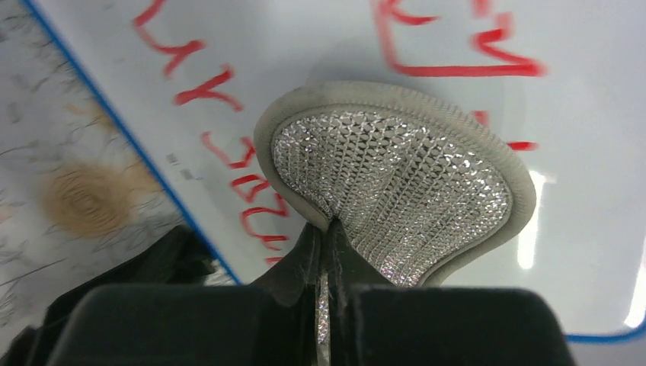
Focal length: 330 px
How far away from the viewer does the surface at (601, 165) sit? 6.7 inches
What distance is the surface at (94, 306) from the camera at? 1.3 inches
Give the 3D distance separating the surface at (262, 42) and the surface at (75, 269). 6.7 inches
